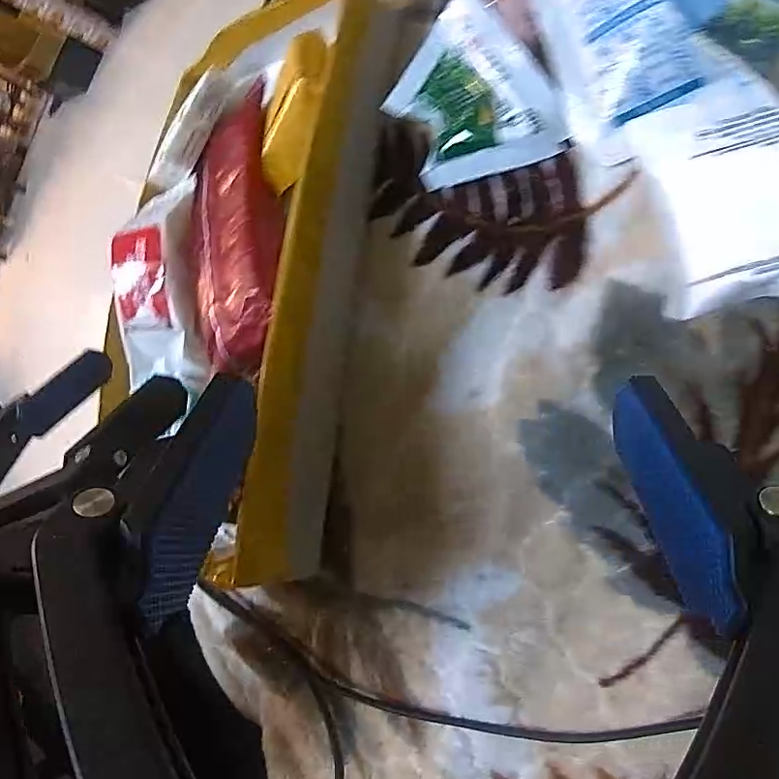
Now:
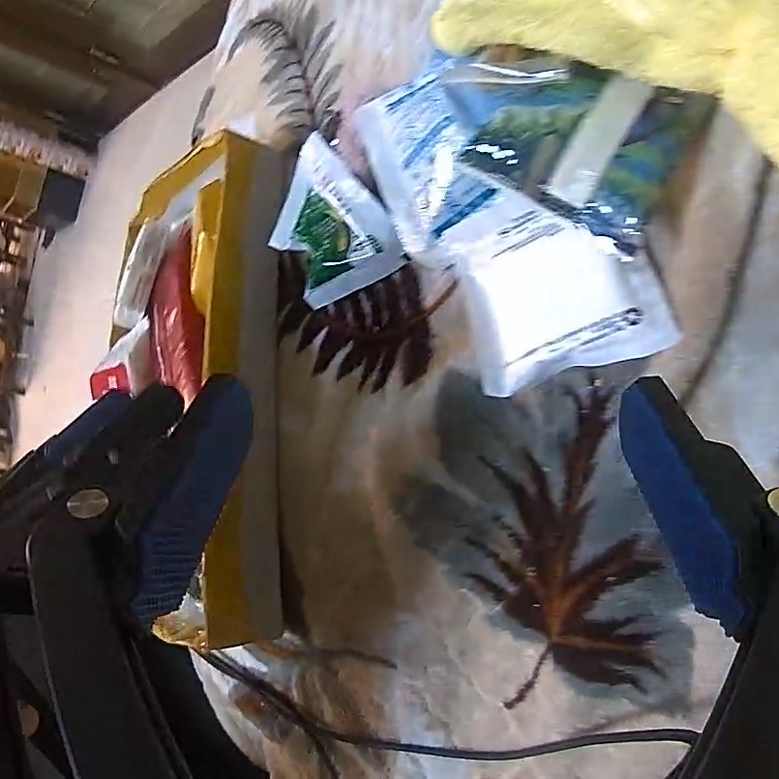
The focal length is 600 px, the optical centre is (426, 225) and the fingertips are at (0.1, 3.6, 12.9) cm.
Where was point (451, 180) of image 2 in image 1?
[649, 64]
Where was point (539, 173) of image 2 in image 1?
out of view
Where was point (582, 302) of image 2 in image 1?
out of view
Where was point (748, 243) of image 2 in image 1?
out of view
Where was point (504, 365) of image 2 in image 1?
[690, 283]
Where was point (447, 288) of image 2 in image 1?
[615, 188]
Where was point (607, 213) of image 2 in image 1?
out of view
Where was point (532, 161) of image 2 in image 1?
out of view
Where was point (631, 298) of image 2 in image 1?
out of view
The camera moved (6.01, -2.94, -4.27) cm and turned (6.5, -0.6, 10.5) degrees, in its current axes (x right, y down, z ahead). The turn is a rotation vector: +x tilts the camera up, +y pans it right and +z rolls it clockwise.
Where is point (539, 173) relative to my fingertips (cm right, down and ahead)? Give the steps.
Same point in image 1: out of view, so can't triangulate
Depth by eye ≈ 19.3 cm
Right of the camera = (x - centre x) × depth / focal length = (539 - 426) × 19.3 / 600 = 3.6 cm
Down from the camera = (y - centre y) × depth / focal length = (173 - 225) × 19.3 / 600 = -1.7 cm
From the fingertips = (right, down, depth) - fingertips = (3.6, -1.7, 19.3) - (0.1, 3.6, 12.9) = (3.5, -5.3, 6.4) cm
Between the fingers? no
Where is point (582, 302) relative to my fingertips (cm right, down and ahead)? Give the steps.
Same point in image 1: out of view, so can't triangulate
Depth by eye ≈ 19.6 cm
Right of the camera = (x - centre x) × depth / focal length = (582 - 426) × 19.6 / 600 = 5.1 cm
Down from the camera = (y - centre y) × depth / focal length = (302 - 225) × 19.6 / 600 = 2.5 cm
From the fingertips = (right, down, depth) - fingertips = (5.1, 2.5, 19.6) - (0.1, 3.6, 12.9) = (5.0, -1.1, 6.7) cm
Between the fingers? no
